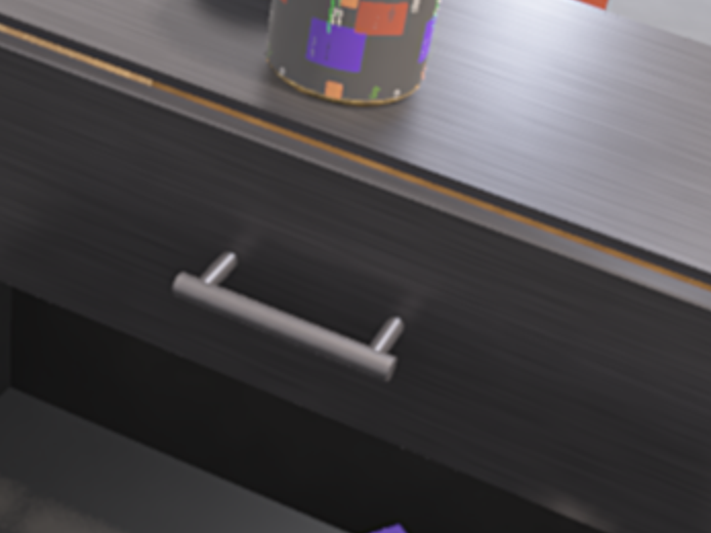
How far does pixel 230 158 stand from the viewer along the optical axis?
0.589 meters

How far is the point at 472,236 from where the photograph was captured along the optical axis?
55.9 centimetres

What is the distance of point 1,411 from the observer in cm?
81.2

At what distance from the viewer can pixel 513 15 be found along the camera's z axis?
709 mm

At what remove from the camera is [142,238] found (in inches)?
24.89

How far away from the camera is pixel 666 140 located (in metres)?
0.623

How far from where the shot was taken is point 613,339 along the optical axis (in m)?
0.556
